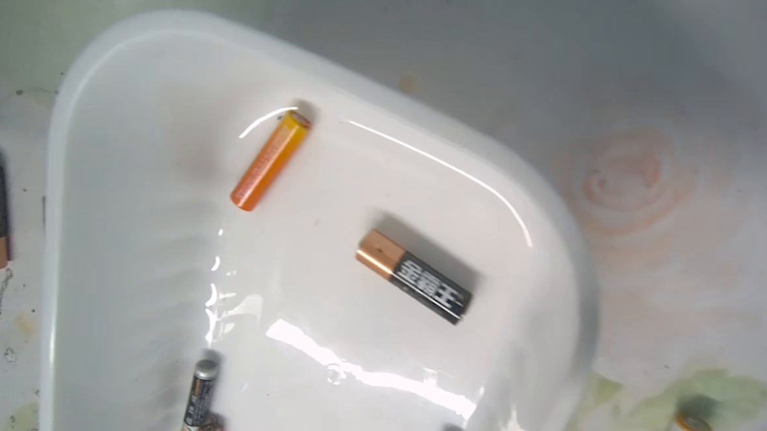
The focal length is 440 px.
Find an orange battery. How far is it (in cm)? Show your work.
Location: (292, 129)
Endpoints: (239, 207), (301, 116)
Size in pixels = sqrt((301 - 239)**2 + (207 - 116)**2) = 110 px
Physical size ~ 4.5 cm
Depth = focal length * physical size / size in pixels = 440 * 4.5 / 110 = 18.0 cm
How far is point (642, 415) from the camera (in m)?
0.186
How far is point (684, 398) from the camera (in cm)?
18.1
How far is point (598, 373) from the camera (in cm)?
18.4
